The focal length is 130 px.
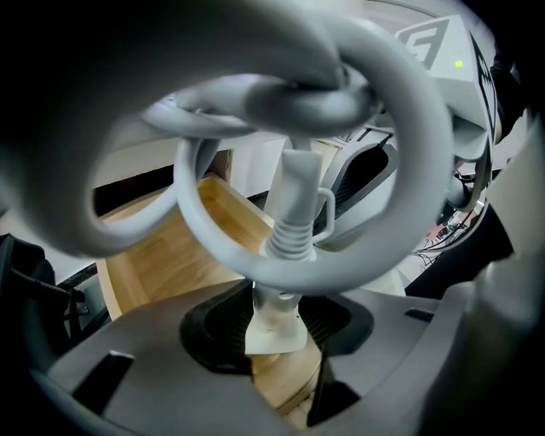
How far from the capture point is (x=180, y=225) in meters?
0.23

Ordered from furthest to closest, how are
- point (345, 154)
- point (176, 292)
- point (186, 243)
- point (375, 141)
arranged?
point (186, 243) → point (176, 292) → point (345, 154) → point (375, 141)

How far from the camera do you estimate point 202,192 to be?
226 millimetres

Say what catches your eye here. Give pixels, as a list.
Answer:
- hair dryer (277, 320)
- ribbed cord sleeve (289, 240)

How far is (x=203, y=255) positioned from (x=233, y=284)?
6.61 inches

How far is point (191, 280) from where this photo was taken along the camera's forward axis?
0.18 metres

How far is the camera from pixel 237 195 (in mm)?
205

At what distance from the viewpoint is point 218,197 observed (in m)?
0.23

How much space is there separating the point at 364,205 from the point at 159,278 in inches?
10.86

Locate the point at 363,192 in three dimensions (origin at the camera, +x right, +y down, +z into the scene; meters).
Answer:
(0.056, -0.015, 0.071)

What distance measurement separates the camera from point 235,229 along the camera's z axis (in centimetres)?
24.0

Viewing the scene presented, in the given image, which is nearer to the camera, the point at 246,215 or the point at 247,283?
the point at 247,283

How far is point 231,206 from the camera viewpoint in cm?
22.0

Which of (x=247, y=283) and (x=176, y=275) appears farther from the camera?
(x=176, y=275)

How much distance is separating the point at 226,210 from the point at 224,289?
0.18m

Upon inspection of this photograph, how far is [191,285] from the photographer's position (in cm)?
17.1

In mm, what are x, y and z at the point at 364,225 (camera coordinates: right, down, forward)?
(52, 5, 65)

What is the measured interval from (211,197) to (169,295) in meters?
0.19
